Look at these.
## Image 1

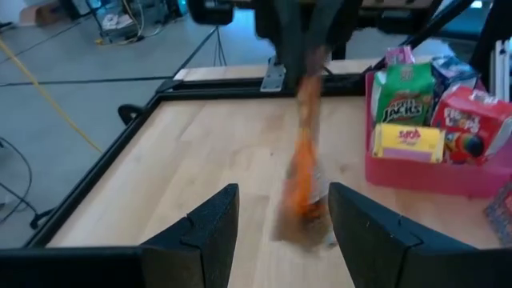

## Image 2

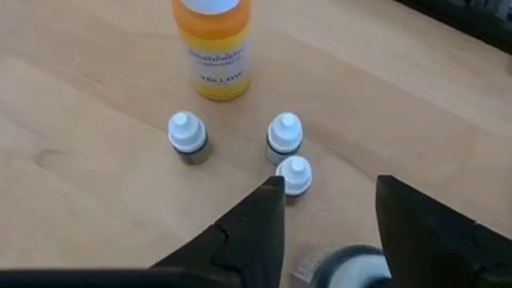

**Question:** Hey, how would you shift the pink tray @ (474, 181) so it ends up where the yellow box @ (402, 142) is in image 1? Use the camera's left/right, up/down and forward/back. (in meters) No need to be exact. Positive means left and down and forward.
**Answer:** 0.11, -0.05, -0.02

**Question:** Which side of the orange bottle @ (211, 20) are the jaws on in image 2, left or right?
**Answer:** right

